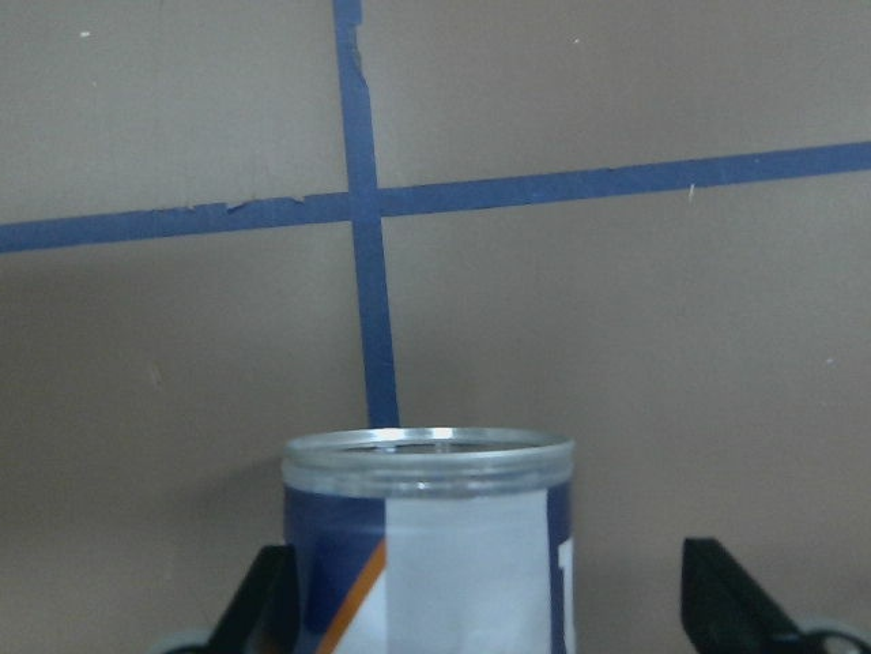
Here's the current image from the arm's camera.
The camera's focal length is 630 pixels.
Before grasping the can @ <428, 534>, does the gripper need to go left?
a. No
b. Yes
b. Yes
